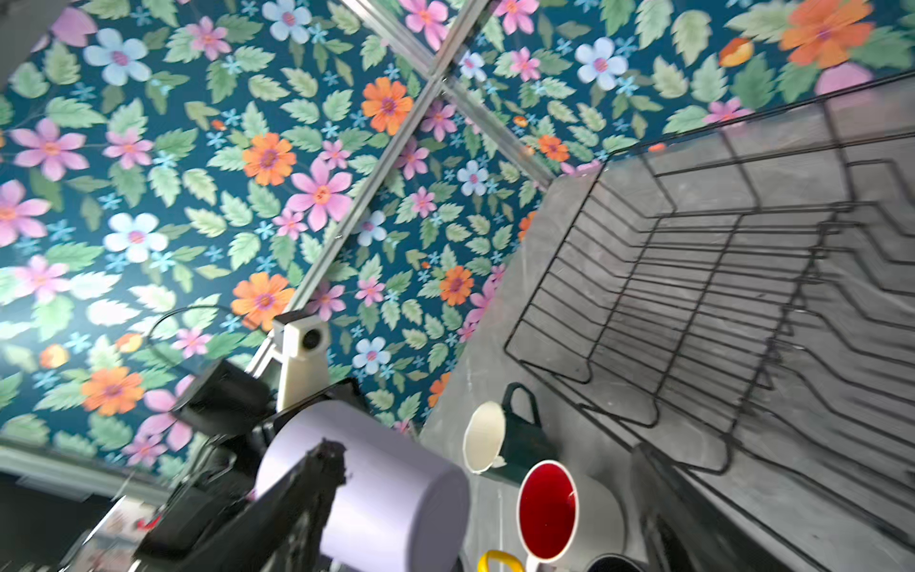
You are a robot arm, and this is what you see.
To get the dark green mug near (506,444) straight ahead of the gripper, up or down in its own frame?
Down
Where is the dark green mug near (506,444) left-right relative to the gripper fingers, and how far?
Right by 3.7 centimetres
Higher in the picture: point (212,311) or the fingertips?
Point (212,311)
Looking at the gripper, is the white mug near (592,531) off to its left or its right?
Right
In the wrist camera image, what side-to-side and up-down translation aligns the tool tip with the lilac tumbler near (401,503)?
Left by 4.1 centimetres, down by 9.7 centimetres
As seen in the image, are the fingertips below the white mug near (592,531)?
No
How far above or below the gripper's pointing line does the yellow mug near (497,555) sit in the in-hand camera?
Down by 35.3 centimetres
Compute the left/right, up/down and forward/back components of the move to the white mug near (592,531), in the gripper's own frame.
Right by 11.1 centimetres, down by 25.7 centimetres, forward by 10.9 centimetres
